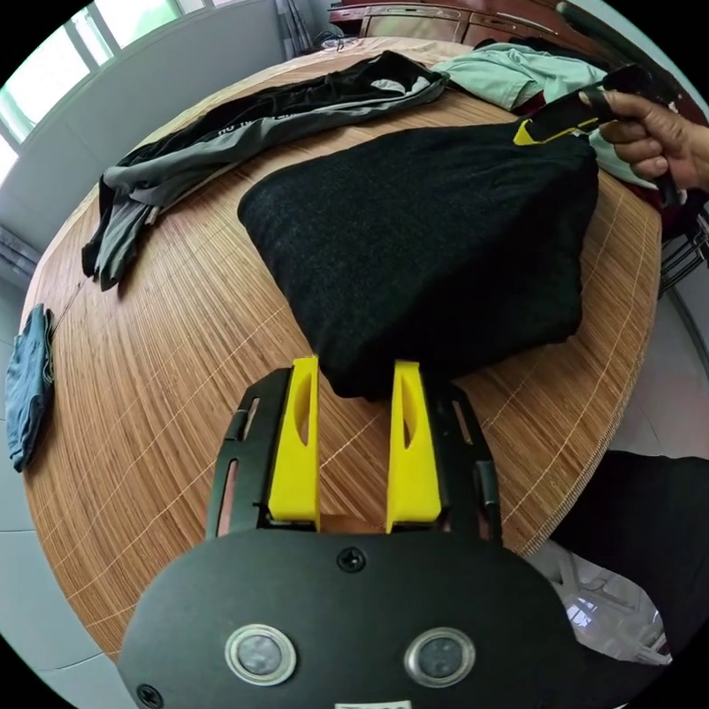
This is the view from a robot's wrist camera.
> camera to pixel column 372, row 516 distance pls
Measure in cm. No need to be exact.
19 centimetres
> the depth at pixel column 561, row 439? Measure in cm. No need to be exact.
18 centimetres
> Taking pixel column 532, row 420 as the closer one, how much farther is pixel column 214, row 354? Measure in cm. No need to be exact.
6 centimetres
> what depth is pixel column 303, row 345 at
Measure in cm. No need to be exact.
24 centimetres
